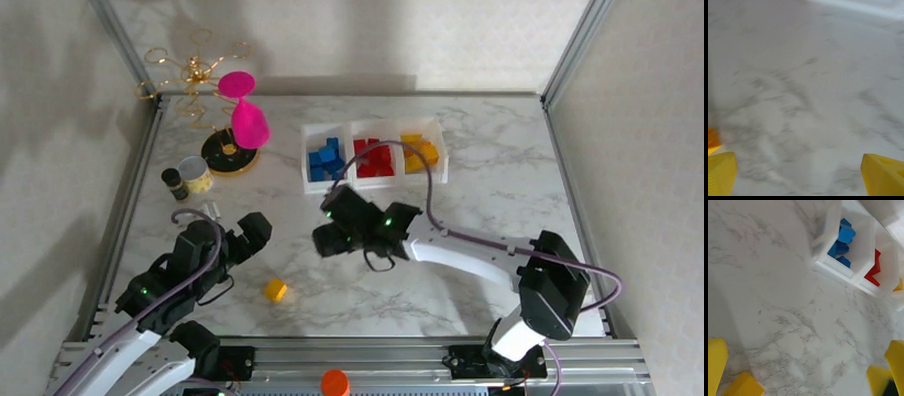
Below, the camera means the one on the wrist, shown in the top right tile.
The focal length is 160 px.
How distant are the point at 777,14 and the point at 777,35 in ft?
0.118

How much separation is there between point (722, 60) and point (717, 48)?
0.94 inches

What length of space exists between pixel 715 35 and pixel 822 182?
0.905 feet

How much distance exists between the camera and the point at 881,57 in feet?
0.705

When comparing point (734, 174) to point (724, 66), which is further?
point (724, 66)

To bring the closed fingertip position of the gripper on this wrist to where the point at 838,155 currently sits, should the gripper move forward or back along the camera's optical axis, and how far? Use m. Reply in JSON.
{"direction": "forward", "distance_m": 0.114}

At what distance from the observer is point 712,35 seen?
25.7 centimetres

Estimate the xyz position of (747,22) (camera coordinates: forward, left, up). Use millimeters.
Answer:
(251, 93, 120)

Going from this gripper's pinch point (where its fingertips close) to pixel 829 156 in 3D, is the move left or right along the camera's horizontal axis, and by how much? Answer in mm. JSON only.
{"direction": "right", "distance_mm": 35}

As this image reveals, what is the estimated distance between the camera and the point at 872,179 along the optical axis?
82 mm

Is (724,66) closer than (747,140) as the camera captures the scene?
No

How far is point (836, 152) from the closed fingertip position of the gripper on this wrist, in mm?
126

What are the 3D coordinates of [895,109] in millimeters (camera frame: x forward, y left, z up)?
(204, -111, -15)

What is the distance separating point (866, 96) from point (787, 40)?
0.445 ft

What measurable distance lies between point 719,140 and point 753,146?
0.054 meters

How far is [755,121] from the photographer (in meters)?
0.227

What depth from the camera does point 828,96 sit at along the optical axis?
0.715ft

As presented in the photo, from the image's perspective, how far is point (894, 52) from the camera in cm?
21.3

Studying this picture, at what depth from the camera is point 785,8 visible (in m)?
0.244

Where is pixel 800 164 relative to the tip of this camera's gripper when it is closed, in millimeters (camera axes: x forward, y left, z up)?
(118, 3, -51)

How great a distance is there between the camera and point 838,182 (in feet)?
0.662

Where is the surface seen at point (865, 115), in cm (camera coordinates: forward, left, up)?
(20.8, -7.6, -2.3)

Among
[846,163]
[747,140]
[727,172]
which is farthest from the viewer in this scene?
[747,140]

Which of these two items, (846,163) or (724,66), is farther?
(724,66)

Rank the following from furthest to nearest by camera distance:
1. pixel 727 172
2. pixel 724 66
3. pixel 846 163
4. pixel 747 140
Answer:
1. pixel 724 66
2. pixel 747 140
3. pixel 846 163
4. pixel 727 172

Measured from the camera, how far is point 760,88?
23.3 cm

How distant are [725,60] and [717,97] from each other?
60mm
